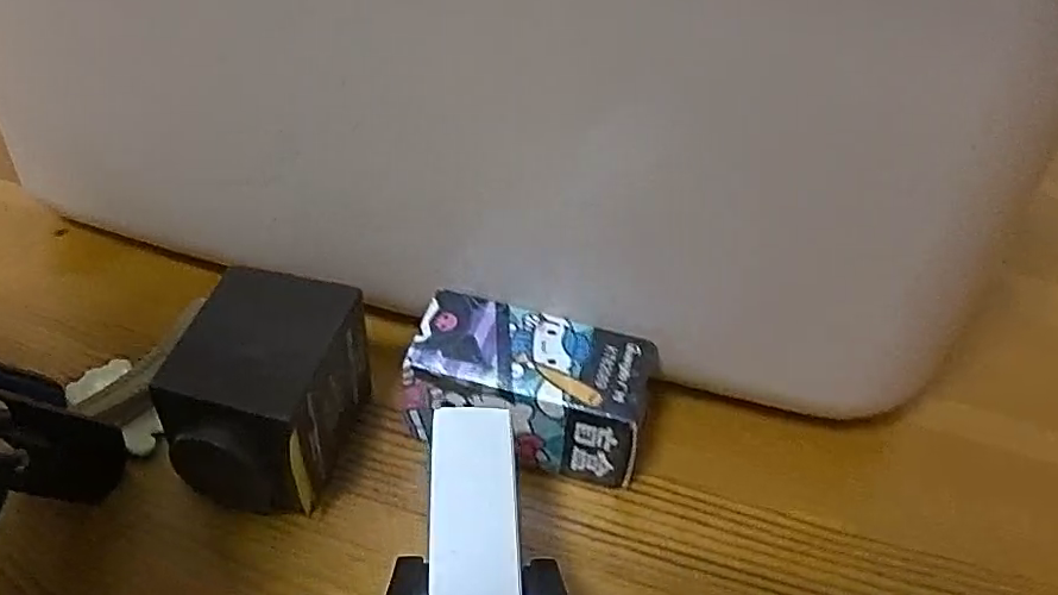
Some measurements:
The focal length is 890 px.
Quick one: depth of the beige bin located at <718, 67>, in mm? I'd estimate 140 millimeters.
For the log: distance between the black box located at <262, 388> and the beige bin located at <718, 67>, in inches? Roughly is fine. Around 4 inches.
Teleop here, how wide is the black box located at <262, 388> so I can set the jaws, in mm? About 43 millimeters, judging by the image.
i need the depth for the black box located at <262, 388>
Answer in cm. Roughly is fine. The depth is 17 centimeters.
